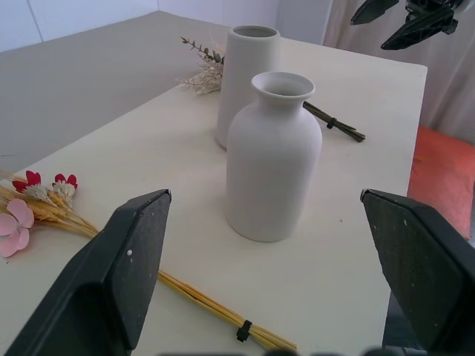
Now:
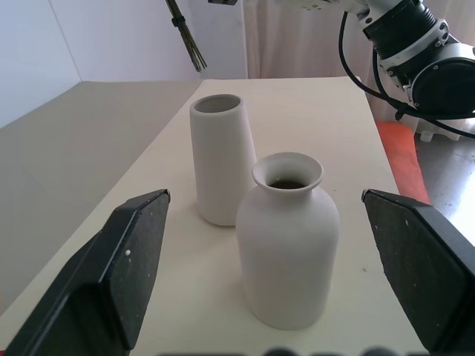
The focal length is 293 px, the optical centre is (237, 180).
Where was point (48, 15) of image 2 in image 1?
out of view
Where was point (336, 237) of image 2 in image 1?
[313, 163]
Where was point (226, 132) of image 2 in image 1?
[256, 59]
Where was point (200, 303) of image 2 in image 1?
[187, 199]
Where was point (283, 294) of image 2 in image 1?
[252, 200]
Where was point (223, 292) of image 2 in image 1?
[209, 198]
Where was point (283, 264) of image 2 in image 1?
[257, 168]
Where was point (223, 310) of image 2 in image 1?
[203, 209]
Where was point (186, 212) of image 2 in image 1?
[205, 133]
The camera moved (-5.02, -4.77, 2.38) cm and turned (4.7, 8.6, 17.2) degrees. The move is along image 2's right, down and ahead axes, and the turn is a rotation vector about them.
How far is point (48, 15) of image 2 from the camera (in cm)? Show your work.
Match in image 1: out of view, so can't triangulate
Depth by eye: about 74.0 cm
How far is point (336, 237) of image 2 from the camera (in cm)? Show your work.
Match in image 1: (313, 163)
Lens distortion: small
Without the rotation = (313, 163) rotated by (-4.7, -8.6, -17.2) degrees = (263, 172)
Shift in x = 263 - 336 = -73 px
Pixels from centre = 263 - 237 = 26 px
Depth = (focal length * move right - pixels from centre * move ahead) / shift = (293 * (-5.02) - 26 * 2.38) / (-73) = (-1470.86 - 61.88) / (-73) = -1532.74 / (-73) = 21.0 cm
